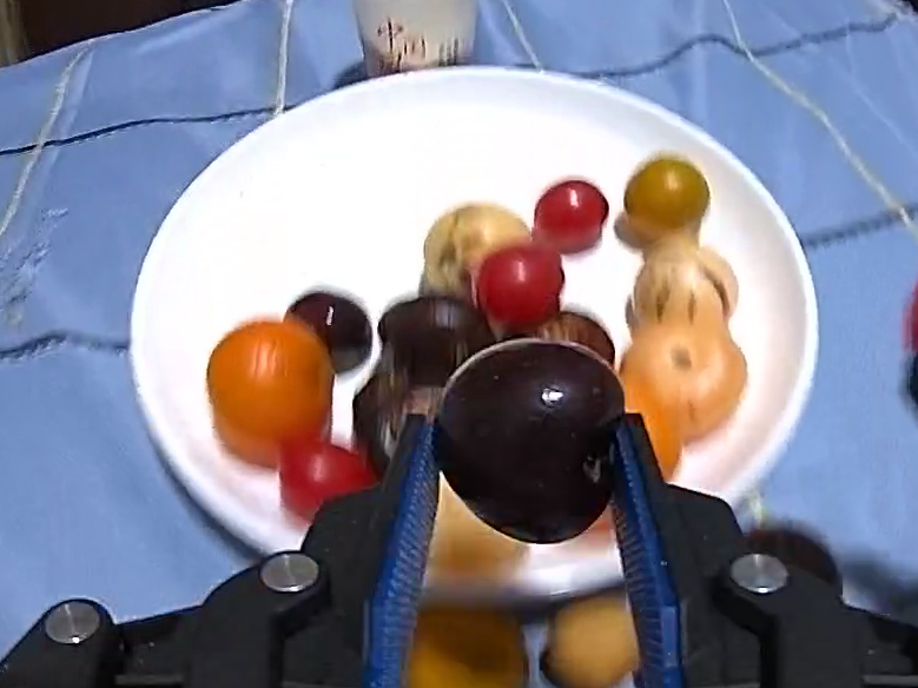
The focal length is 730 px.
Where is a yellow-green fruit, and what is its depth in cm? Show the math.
Position in the image: (667, 191)
Opposite edges: (623, 199), (708, 202)
Apparent size = sqrt((708 - 623)^2 + (202 - 199)^2) = 85 px
True size: about 3.5 cm
Depth = focal length * true size / apparent size = 730 * 3.5 / 85 = 30.1 cm
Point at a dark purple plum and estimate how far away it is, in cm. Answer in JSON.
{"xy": [532, 441], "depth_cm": 10.5}
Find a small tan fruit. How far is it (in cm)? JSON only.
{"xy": [590, 645], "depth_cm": 17.8}
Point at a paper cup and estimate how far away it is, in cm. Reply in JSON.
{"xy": [414, 8], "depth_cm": 32.3}
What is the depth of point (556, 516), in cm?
10.9
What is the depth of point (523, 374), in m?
0.110
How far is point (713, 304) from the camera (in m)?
0.251
